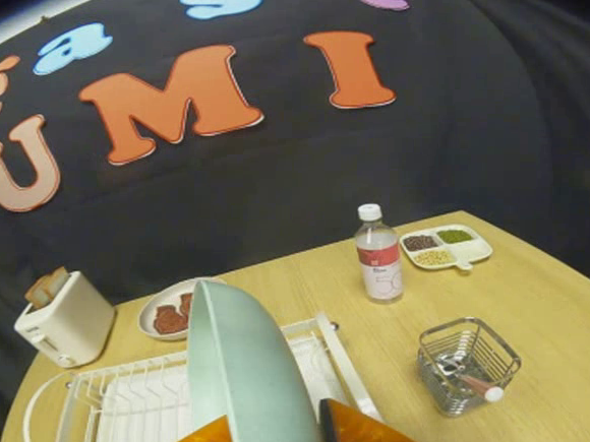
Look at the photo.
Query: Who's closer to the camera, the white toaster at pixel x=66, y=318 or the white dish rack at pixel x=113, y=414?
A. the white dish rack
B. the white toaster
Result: A.
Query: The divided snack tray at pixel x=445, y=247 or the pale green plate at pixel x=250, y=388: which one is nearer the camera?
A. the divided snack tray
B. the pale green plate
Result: B.
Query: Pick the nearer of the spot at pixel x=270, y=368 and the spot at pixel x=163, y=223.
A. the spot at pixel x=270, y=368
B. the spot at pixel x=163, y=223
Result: A.
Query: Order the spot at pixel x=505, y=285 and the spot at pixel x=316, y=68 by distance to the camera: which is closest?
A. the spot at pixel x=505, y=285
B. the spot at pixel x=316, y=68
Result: A.
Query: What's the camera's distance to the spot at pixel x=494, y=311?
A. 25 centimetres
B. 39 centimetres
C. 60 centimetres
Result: B.
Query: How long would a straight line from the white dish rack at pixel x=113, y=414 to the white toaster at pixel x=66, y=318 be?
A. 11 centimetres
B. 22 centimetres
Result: B.
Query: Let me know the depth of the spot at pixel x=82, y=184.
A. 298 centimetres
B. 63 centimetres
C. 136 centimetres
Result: B.
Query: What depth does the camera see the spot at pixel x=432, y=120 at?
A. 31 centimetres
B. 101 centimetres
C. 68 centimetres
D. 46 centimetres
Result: C.
